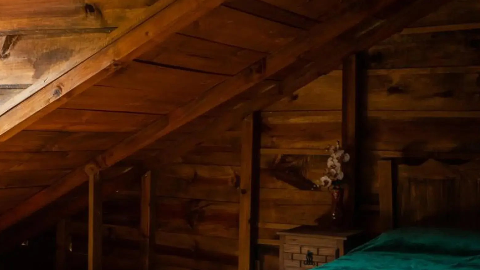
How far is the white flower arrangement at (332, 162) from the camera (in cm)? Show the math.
Endpoints: (339, 142), (323, 188)
Real size: about 29.8 cm
Size in pixels = sqrt((339 - 323)^2 + (188 - 142)^2) = 49 px
Focal length: about 700 px
Distance from the camera = focal length * real size / size in pixels = 700 * 29.8 / 49 = 425.7 cm
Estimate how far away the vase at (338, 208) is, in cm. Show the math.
Endpoints: (337, 186), (337, 226)
Real size: about 24.5 cm
Size in pixels = 226 - 186 = 40 px
Distance from the camera = focal length * real size / size in pixels = 700 * 24.5 / 40 = 428.8 cm
